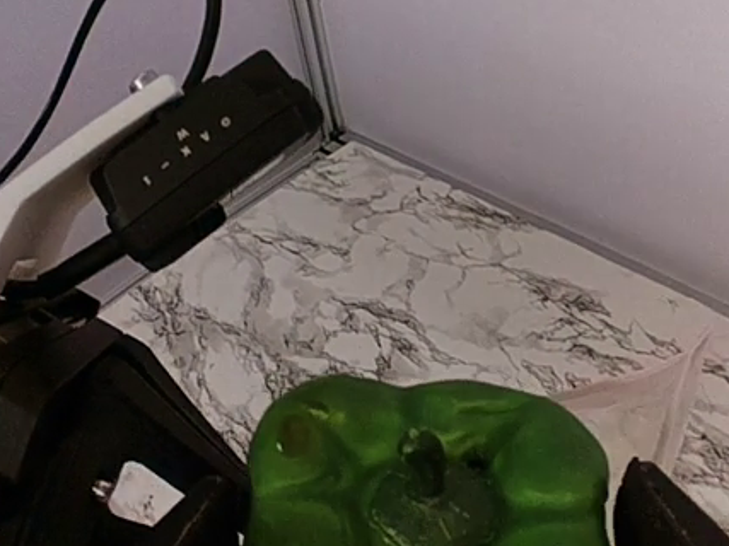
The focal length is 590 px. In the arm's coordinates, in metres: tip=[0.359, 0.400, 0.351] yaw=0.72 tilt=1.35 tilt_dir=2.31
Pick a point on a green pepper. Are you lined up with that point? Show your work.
Green pepper: at (431, 504)
Going straight down, the gripper lands at: (421, 508)
Offset right in the image ≈ 0.003 m
Offset up in the image ≈ -0.004 m
Image right, in the arm's axes = (cos(yaw), sin(yaw)) = (cos(0.72), sin(0.72)) = (0.752, 0.659)
Image up, in the arm's axes = (-sin(yaw), cos(yaw)) = (-0.659, 0.752)
Move = offset right × image right + offset up × image up = 0.003 × (0.752, 0.659) + (-0.004) × (-0.659, 0.752) = (0.005, -0.001) m
Target = tip + move = (0.359, 0.400) + (0.005, -0.001) = (0.364, 0.399) m
Distance to move = √(0.005² + (-0.001)²) = 0.005 m
Lined up (within 0.02 m)? 0.005 < 0.02, so yes
